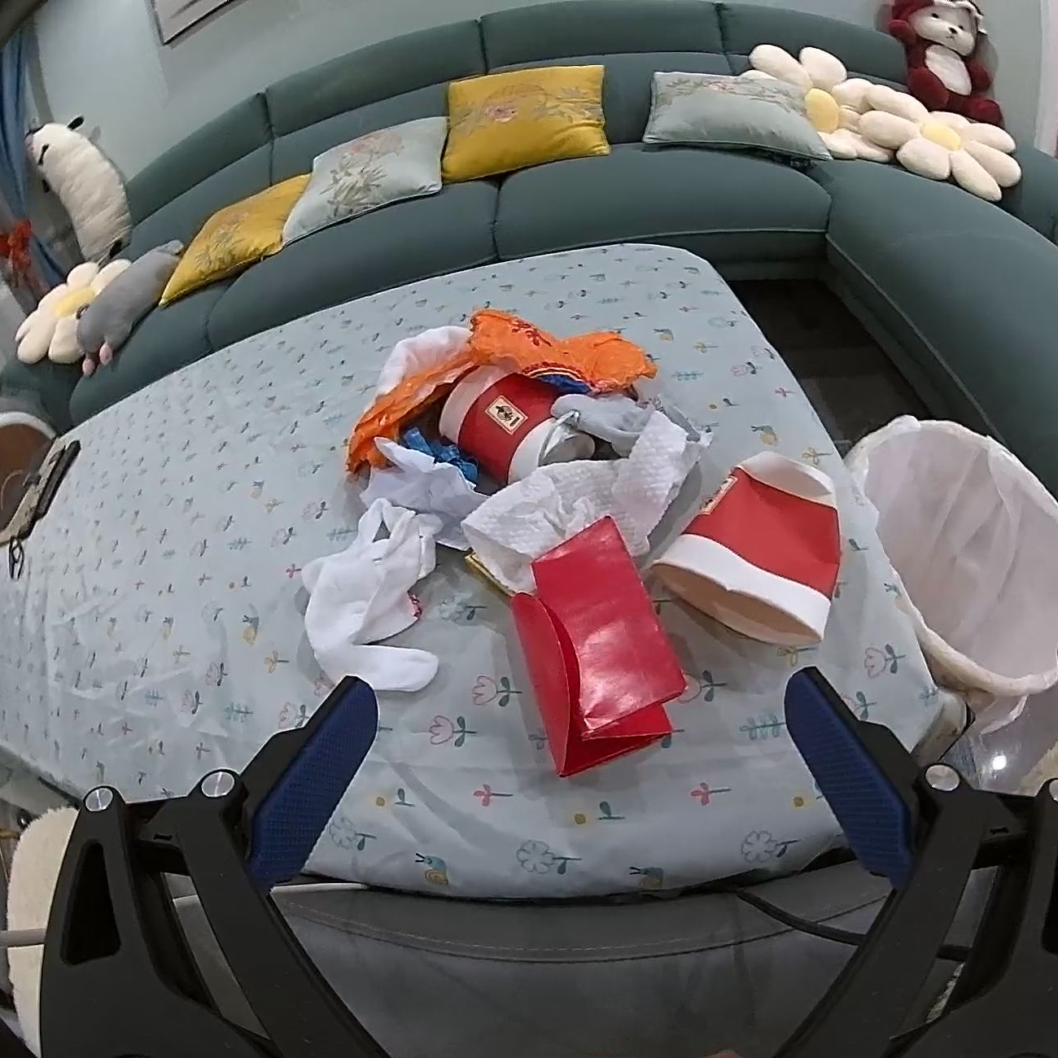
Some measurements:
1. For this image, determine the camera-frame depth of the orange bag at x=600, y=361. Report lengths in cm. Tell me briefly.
Its depth is about 33.7 cm.
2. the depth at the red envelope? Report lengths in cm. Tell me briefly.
Approximately 19.2 cm.
